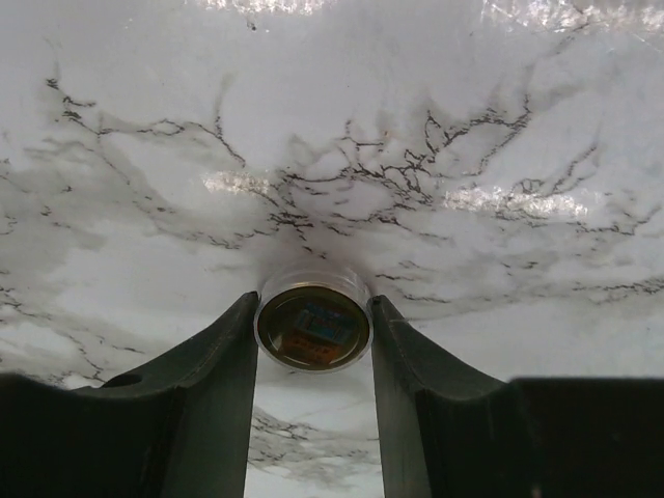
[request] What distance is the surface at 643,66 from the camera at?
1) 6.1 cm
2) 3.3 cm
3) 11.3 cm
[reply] 3)
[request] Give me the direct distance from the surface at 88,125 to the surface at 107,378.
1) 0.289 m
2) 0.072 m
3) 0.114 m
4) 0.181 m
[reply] 3)
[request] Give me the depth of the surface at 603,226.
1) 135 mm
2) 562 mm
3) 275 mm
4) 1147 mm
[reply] 1)
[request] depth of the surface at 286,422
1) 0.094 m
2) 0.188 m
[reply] 2)
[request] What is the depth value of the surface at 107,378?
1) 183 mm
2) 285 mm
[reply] 1)
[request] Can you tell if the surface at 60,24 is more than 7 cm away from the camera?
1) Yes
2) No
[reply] 1)
